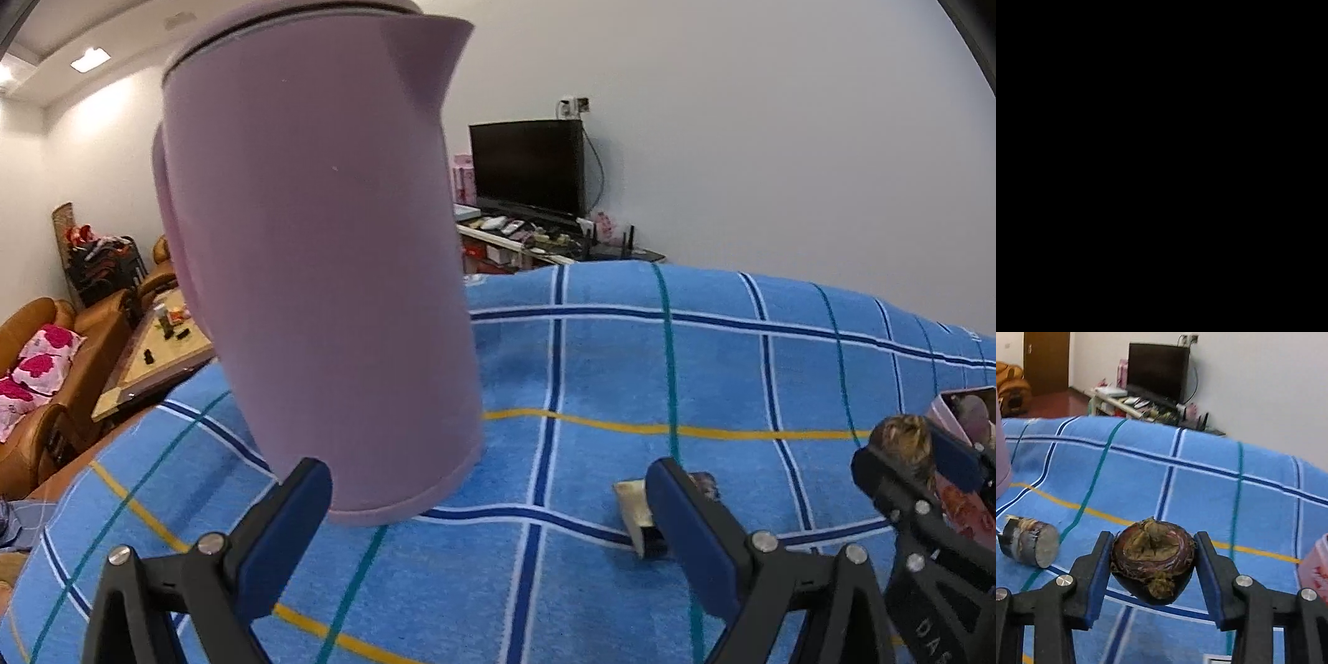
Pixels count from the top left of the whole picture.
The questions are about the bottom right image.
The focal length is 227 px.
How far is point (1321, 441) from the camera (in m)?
0.949
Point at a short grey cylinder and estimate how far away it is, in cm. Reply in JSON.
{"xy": [1030, 545], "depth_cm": 14.2}
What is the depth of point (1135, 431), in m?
0.275
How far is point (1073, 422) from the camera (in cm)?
29.0
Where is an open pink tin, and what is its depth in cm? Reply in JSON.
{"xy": [1319, 567], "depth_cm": 14.9}
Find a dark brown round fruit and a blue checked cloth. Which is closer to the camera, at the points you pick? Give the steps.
Dark brown round fruit: pixel (1152, 562), depth ≈ 9.5 cm
Blue checked cloth: pixel (1223, 490), depth ≈ 23.5 cm
Comparison: 9.5 < 23.5
Closer: dark brown round fruit
